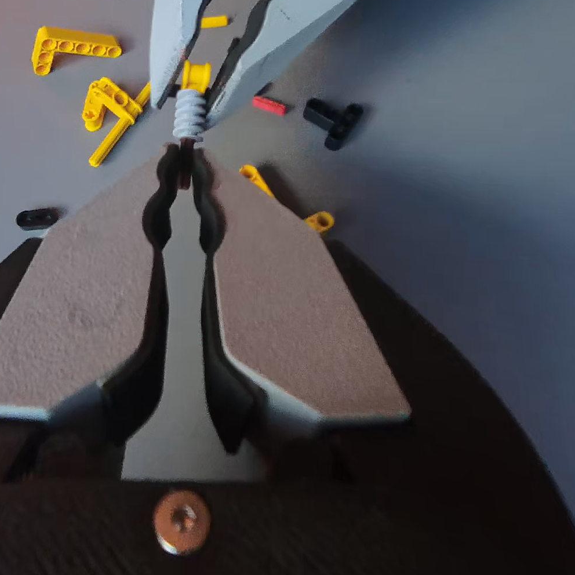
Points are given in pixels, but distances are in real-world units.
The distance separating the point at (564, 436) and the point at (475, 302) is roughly 0.048 m.
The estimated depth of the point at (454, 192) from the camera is 0.212 m.
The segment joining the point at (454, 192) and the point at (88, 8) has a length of 0.201 m.
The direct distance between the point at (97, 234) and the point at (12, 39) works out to 0.185 m.
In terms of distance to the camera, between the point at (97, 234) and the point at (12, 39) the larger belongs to the point at (12, 39).
